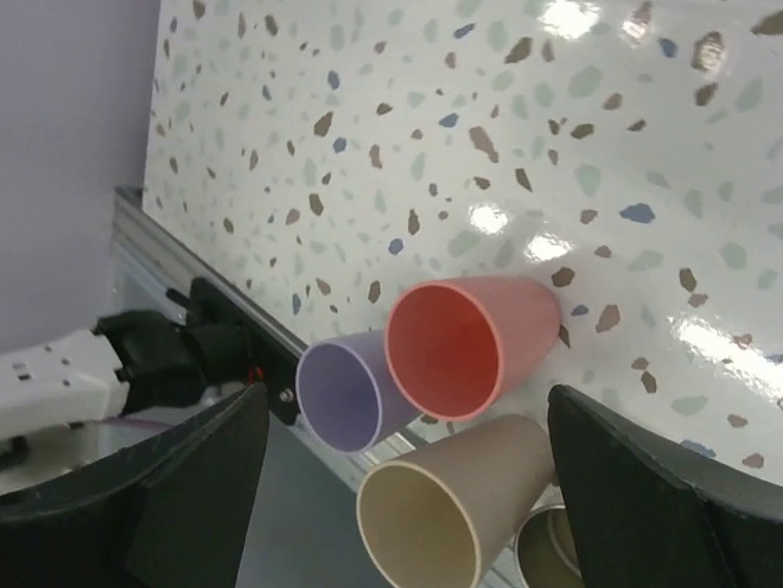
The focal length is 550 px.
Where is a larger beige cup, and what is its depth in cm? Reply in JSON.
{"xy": [431, 498], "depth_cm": 36.3}
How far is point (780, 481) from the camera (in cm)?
30.3
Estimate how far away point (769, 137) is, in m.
0.28
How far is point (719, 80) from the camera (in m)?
0.28
